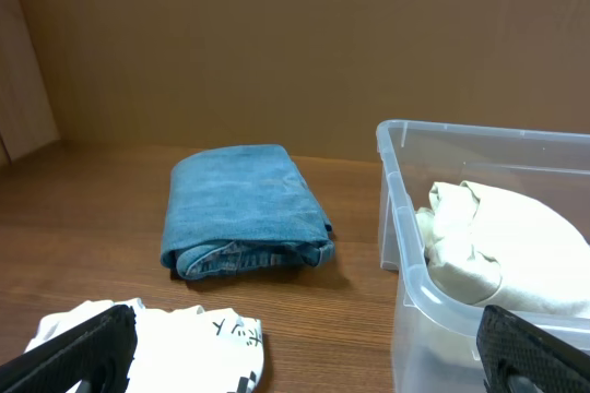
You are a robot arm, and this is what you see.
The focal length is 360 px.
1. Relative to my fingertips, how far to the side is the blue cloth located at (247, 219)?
Left: 63 millimetres
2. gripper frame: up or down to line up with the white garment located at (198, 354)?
Down
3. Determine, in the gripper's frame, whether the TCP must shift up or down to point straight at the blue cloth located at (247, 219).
Down
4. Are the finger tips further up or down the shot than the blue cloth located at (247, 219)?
Down
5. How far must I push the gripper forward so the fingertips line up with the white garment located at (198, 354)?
~100 millimetres
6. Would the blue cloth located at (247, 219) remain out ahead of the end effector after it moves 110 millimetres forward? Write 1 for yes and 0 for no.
1
